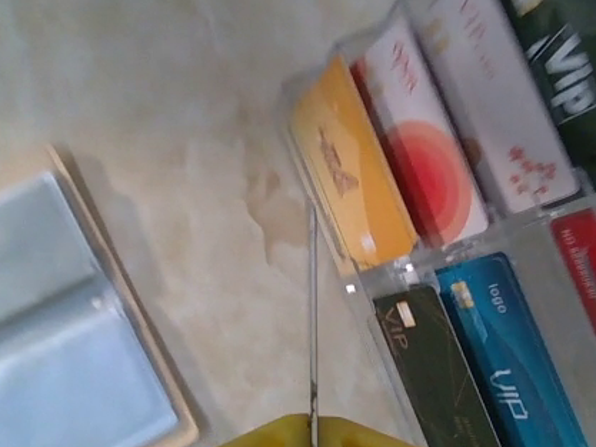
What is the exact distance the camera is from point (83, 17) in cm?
28.9

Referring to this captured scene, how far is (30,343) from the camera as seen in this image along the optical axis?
0.857 ft

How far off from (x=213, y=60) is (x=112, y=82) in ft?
0.17

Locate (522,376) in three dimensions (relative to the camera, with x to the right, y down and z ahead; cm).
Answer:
(8.6, 5.9, 21.2)

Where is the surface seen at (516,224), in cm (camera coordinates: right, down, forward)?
(8.1, 0.1, 20.7)

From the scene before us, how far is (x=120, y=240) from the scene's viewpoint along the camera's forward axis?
277mm

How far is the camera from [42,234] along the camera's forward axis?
267 mm

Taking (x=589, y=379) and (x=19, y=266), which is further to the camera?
(x=19, y=266)

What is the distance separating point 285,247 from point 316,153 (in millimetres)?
50

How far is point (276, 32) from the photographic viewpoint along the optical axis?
291 millimetres

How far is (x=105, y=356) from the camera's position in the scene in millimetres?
261

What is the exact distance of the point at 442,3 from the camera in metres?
0.21

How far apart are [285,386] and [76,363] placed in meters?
0.10

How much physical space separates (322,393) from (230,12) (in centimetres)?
19.8

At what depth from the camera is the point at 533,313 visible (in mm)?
205

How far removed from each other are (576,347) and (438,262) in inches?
2.38

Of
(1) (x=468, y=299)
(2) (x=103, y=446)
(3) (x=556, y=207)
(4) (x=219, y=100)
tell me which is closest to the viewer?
(3) (x=556, y=207)

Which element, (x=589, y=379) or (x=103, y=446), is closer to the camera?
(x=589, y=379)

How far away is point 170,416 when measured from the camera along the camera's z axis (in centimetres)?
26.0

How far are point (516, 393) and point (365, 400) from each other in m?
0.08

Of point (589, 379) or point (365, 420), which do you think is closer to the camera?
point (589, 379)

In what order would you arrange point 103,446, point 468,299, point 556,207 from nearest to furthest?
point 556,207, point 468,299, point 103,446

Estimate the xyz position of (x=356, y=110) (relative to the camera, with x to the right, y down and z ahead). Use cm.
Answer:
(2.4, -4.6, 23.0)
